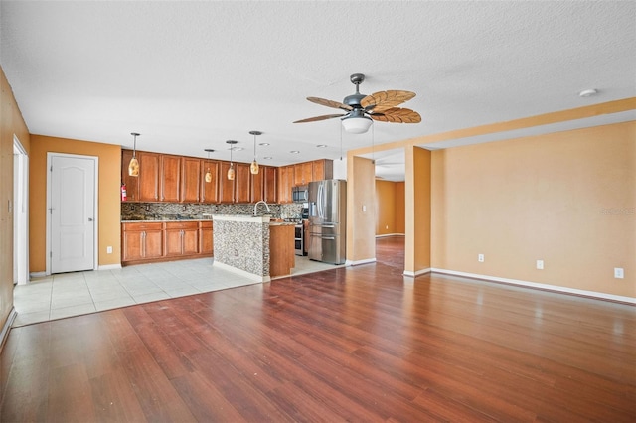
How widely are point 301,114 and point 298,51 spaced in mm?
1581

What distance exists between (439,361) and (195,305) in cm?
273

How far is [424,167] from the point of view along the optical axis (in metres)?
5.64

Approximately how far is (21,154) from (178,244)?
2.98m

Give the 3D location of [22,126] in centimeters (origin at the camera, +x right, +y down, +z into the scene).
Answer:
(-395, -114, 419)

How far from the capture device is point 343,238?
656cm

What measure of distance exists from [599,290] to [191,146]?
6842mm

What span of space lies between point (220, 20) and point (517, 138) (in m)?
4.59

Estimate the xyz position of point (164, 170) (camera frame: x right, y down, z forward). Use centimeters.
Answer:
(-334, -90, 681)

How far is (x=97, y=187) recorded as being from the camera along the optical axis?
5.68 meters

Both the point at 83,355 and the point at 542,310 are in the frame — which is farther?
the point at 542,310

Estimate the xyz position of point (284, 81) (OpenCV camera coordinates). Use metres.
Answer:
(-0.32, -1.24, 3.00)

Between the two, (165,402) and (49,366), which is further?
(49,366)

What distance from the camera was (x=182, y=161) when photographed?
704 cm

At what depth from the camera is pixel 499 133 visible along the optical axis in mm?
4449

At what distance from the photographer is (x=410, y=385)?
206cm

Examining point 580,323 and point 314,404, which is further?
point 580,323

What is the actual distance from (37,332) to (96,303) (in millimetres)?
857

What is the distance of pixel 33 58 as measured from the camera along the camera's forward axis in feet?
8.25

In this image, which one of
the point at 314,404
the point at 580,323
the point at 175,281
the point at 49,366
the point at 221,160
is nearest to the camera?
the point at 314,404

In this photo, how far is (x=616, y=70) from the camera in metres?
2.72

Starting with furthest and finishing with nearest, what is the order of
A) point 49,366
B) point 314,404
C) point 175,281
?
point 175,281
point 49,366
point 314,404

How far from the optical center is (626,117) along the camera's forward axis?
12.1 feet
